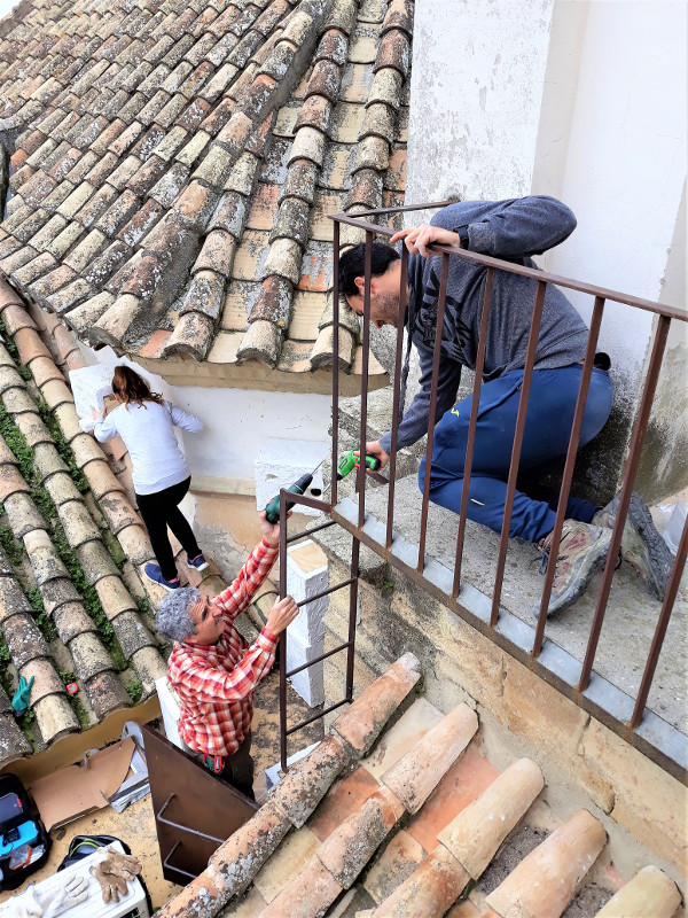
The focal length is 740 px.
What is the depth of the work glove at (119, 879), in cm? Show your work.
Edge pixels: (133, 856), (104, 903)
Actual span ≈ 26.9 cm
Span in the image = √((133 - 104)² + (903 - 856)²) = 55 px
Depth = focal length · actual span / span in the image = 740 · 26.9 / 55 = 361.9 cm
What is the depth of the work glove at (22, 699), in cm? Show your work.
Edge pixels: (24, 676), (18, 717)
Actual span ≈ 24.6 cm
Span in the image = √((24 - 18)² + (717 - 676)²) = 41 px
Depth = focal length · actual span / span in the image = 740 · 24.6 / 41 = 444.0 cm
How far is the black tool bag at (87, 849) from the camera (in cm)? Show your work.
Edge pixels: (57, 868), (130, 851)
Actual span ≈ 40.3 cm
Span in the image = √((130 - 57)² + (868 - 851)²) = 75 px
Depth = focal length · actual span / span in the image = 740 · 40.3 / 75 = 397.6 cm
